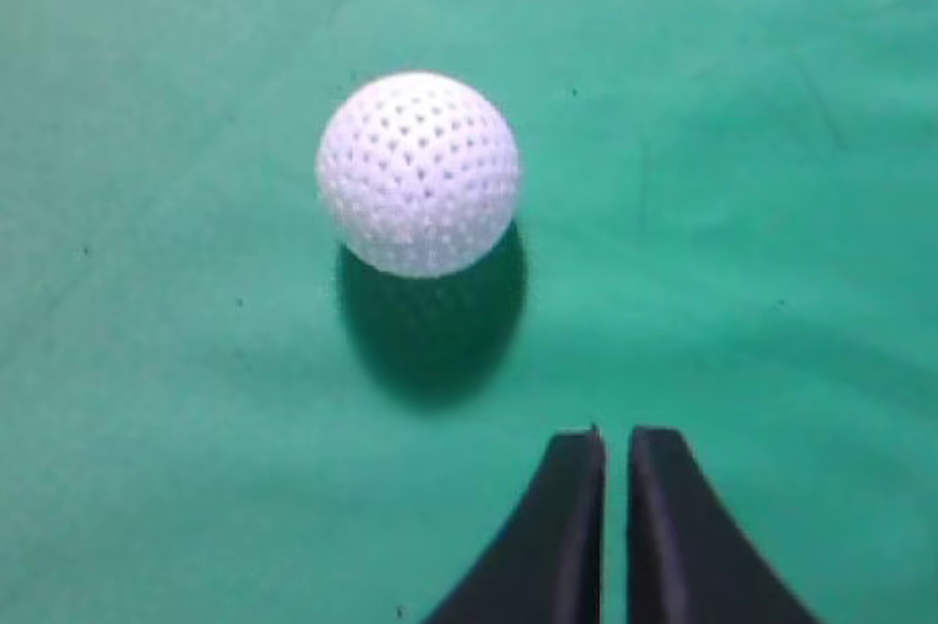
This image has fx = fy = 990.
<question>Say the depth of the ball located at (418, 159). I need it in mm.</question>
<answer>182 millimeters.</answer>
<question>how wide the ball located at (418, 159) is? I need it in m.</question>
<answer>0.038 meters.</answer>
